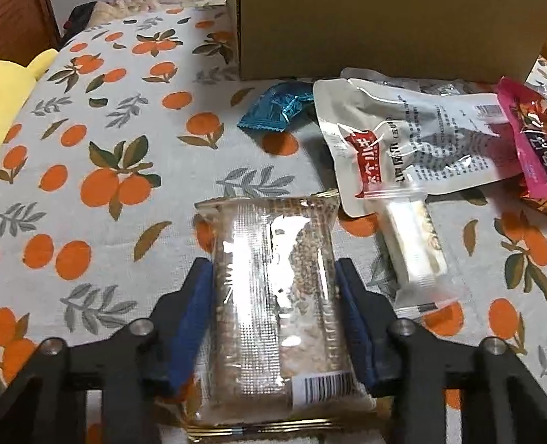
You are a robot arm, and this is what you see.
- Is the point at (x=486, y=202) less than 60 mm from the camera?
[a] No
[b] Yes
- a
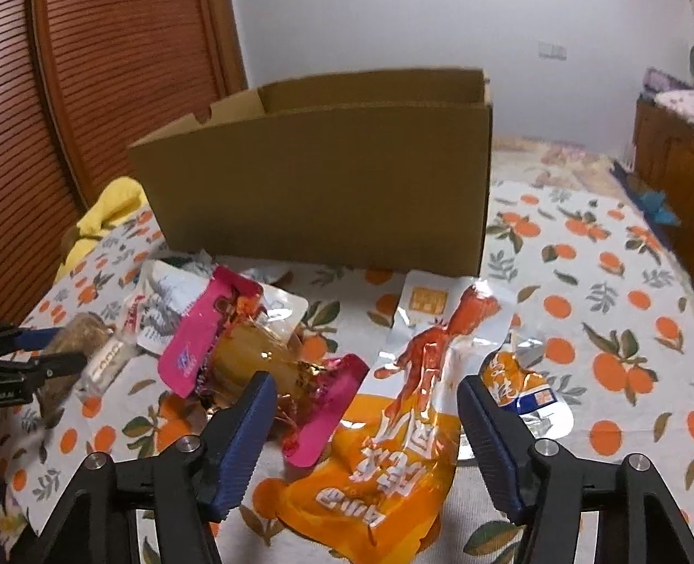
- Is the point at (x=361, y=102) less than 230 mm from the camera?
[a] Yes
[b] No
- b
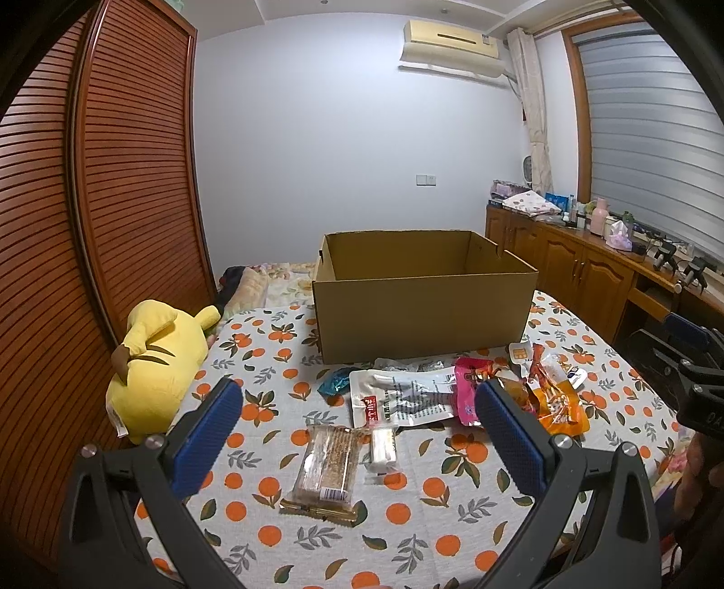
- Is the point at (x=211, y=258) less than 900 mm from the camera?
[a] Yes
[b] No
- b
